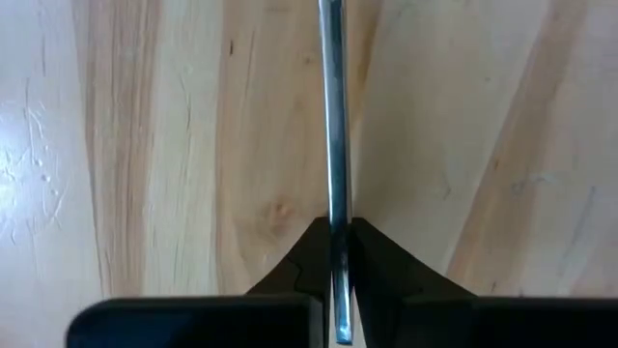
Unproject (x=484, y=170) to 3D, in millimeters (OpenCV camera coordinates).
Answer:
(49, -2, 88)

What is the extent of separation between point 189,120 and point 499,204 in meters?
0.093

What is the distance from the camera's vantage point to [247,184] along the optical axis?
0.308 ft

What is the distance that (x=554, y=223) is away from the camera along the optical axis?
0.093m

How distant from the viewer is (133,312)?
0.117ft

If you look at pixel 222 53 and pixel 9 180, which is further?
pixel 9 180

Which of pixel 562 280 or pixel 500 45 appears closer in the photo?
pixel 500 45

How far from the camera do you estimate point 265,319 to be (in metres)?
0.036

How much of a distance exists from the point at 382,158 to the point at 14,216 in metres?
0.124

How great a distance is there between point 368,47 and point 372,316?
66 millimetres

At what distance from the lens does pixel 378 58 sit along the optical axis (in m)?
0.078

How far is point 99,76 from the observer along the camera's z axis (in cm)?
8.4

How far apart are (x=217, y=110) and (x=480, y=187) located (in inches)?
3.04

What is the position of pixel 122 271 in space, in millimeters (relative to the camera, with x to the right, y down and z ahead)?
(-69, 34, 113)

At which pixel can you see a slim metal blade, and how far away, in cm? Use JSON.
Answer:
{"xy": [333, 116], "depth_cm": 8.3}

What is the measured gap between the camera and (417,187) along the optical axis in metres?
0.091

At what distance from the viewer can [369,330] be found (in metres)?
0.080
